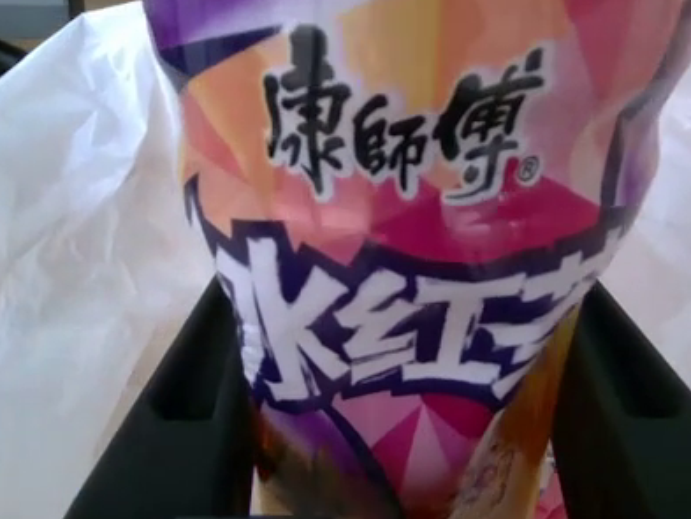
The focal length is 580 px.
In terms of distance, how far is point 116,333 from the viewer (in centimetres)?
17.3

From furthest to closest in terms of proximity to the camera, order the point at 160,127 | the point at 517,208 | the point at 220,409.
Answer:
the point at 160,127 > the point at 220,409 > the point at 517,208

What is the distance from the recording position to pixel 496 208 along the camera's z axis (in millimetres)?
60

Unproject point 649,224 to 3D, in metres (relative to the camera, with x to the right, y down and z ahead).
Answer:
(0.077, -0.009, 0.145)

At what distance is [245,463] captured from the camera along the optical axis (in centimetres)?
8.6

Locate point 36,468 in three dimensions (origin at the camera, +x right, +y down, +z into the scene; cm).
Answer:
(-7.6, 5.2, 14.3)

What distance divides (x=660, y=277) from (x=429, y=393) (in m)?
0.105

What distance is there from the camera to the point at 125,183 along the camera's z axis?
0.516ft

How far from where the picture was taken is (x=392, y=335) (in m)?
0.068

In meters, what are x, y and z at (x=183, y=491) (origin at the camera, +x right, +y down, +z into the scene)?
(-0.019, 0.028, 0.069)

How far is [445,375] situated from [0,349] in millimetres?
110

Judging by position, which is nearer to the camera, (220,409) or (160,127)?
(220,409)

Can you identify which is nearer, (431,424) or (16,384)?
(431,424)

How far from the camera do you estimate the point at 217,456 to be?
74mm

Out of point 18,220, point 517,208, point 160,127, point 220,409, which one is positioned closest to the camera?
point 517,208

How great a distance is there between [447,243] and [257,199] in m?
0.021

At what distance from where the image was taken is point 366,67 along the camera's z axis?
0.168ft

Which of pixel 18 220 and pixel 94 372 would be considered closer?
pixel 18 220

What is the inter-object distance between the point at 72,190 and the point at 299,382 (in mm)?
100

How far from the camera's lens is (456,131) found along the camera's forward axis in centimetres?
5.5

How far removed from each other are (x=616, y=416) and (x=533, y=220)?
0.035 metres

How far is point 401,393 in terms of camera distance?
0.073 m

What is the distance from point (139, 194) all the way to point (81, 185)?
1.7cm
